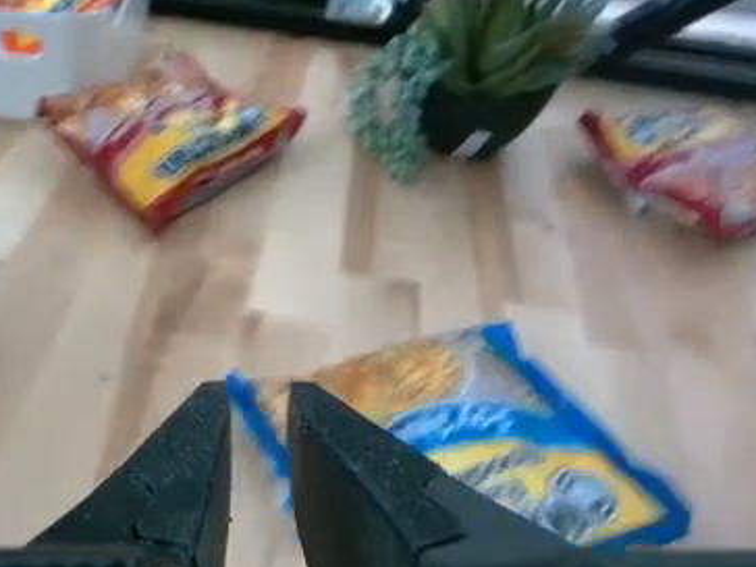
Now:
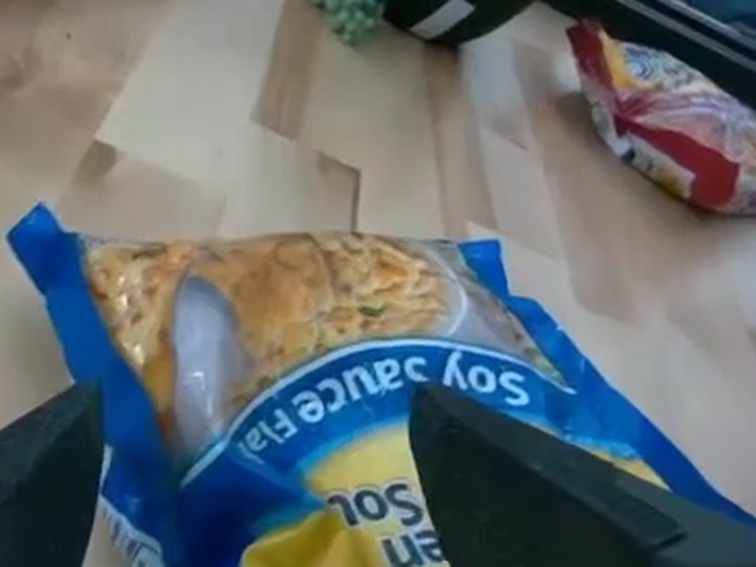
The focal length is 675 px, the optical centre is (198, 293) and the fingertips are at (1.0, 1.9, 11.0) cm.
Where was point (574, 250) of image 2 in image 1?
[589, 302]
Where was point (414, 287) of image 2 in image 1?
[442, 370]
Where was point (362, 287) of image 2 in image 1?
[409, 378]
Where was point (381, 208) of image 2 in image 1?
[436, 309]
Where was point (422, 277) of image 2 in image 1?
[449, 361]
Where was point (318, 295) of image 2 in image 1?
[383, 389]
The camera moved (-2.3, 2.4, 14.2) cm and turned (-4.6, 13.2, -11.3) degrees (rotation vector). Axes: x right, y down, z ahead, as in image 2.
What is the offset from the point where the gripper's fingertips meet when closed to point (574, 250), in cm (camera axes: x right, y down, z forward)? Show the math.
In image 1: (589, 302)
Lens distortion: small
Without the rotation = (589, 302) rotated by (4.6, -13.2, 11.3) degrees = (400, 304)
Parallax in x = 400 − 574 = -174 px
Pixels from centre = 400 − 198 = 202 px
Depth = (focal length × move right − pixels from centre × move ahead) ÷ parallax = (675 × (-2.3) − 202 × 14.2) ÷ (-174) = (-1552.5 − 2868.4) ÷ (-174) = -4420.9 ÷ (-174) = 25.4 cm
Right of the camera ≈ 14.3 cm
Down from the camera ≈ -1.6 cm
From the fingertips = (right, down, depth) − fingertips = (14.3, -1.6, 25.4) − (1.0, 1.9, 11.0) = (13.3, -3.5, 14.4) cm
If I closed now, would that point be between the fingertips? no
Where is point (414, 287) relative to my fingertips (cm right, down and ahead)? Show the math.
In image 1: (442, 370)
Lens distortion: small
Without the rotation = (442, 370) rotated by (4.6, -13.2, 11.3) degrees = (264, 342)
Parallax in x = 264 − 414 = -150 px
Pixels from centre = 264 − 198 = 66 px
Depth = (focal length × move right − pixels from centre × move ahead) ÷ parallax = (675 × (-2.3) − 66 × 14.2) ÷ (-150) = (-1552.5 − 937.2) ÷ (-150) = -2489.7 ÷ (-150) = 16.6 cm
Right of the camera = (x − centre x) × depth ÷ focal length = (414 − 198) × 16.6 ÷ 675 = 5.3 cm
Down from the camera = (y − centre y) × depth ÷ focal length = (287 − 293) × 16.6 ÷ 675 = -0.1 cm
From the fingertips = (right, down, depth) − fingertips = (5.3, -0.1, 16.6) − (1.0, 1.9, 11.0) = (4.3, -2.0, 5.6) cm
If I closed now, would that point be between the fingertips? no
